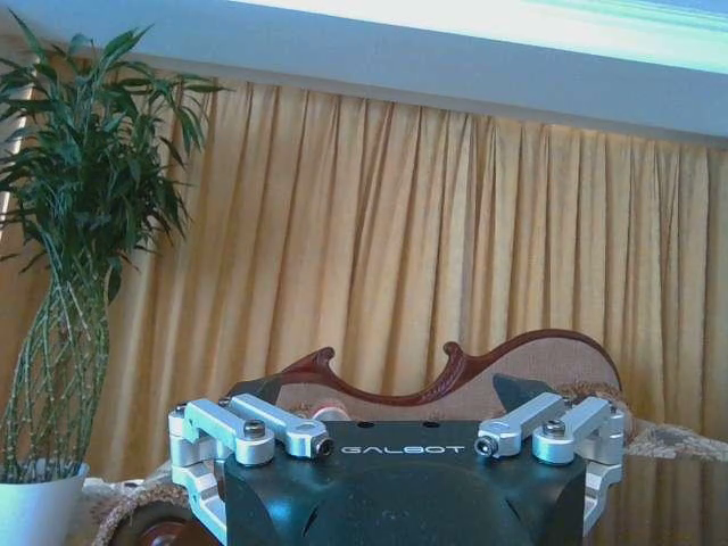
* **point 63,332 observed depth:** 67 inches.
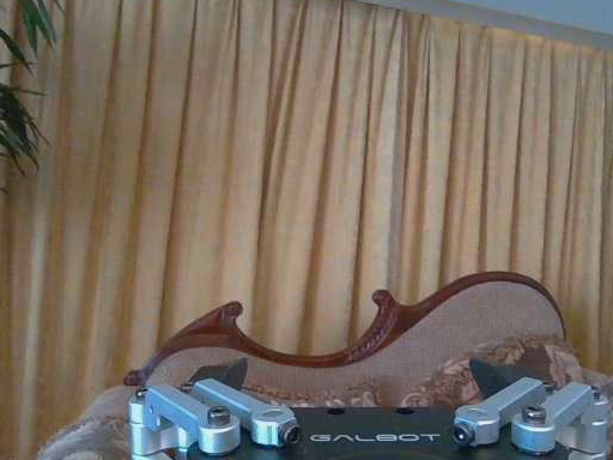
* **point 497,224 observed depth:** 97 inches.
